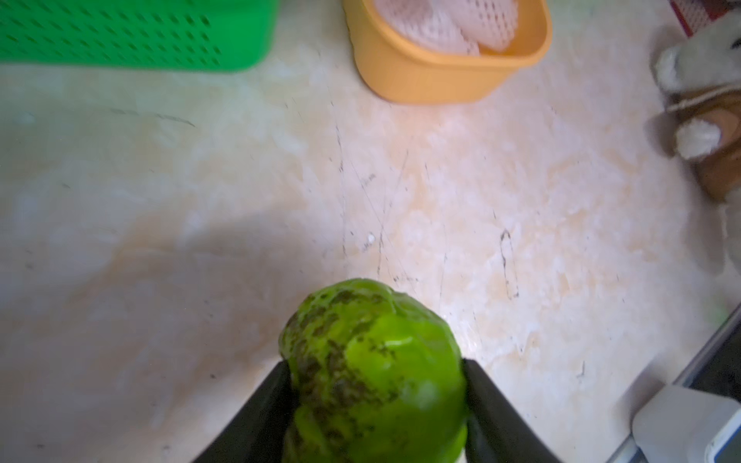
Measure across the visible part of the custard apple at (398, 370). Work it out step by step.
Actual size ≈ 5.3 cm
Endpoints: (290, 370), (462, 370)
Size in the image = 462 - 290 = 172 px
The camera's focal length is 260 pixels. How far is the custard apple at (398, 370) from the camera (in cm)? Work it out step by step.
Distance = focal length * actual size / size in the image = 260 * 5.3 / 172 = 8.0 cm
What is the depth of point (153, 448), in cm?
14.4
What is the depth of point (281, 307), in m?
0.18
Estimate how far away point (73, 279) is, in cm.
14.8
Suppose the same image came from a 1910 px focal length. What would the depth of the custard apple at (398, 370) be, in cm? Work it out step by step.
Distance = focal length * actual size / size in the image = 1910 * 5.3 / 172 = 58.9 cm
